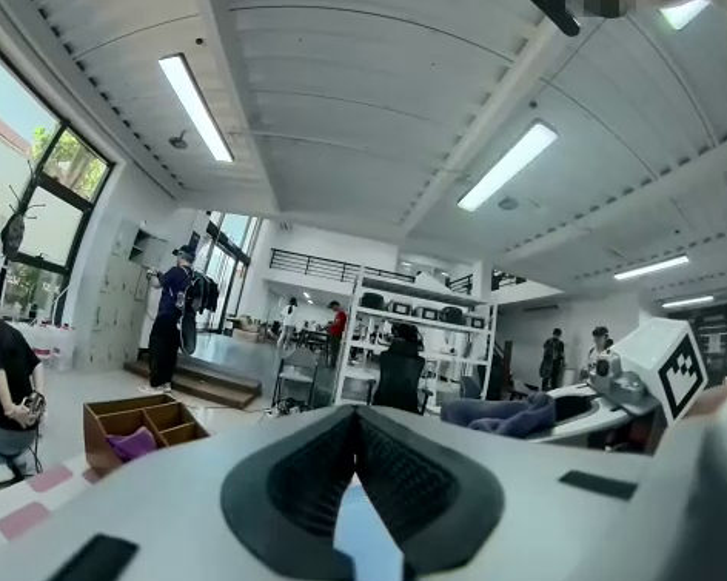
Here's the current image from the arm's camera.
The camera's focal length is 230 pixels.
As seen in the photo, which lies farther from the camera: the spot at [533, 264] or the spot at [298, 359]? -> spot at [533, 264]
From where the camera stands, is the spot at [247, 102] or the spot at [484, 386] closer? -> spot at [247, 102]
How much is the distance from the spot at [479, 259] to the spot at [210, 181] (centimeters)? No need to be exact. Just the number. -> 449
